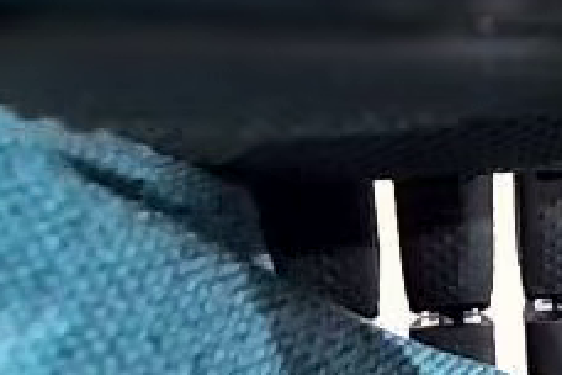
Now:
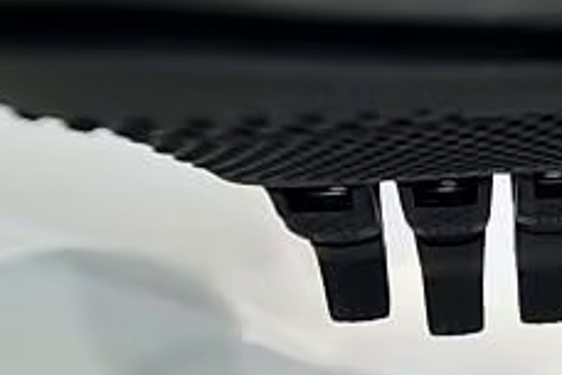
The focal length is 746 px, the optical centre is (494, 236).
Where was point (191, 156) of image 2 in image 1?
on the gripper
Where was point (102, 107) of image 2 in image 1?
on the gripper
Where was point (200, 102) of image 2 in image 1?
on the gripper
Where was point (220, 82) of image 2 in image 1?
on the gripper
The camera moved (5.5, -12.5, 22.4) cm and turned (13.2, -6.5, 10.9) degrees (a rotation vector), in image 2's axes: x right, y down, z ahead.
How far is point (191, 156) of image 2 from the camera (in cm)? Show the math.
In image 1: it moves with the camera, so can't triangulate
Depth by eye ~ 9.0 cm
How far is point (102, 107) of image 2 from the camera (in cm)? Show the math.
In image 1: it moves with the camera, so can't triangulate
Depth by eye ~ 7.5 cm
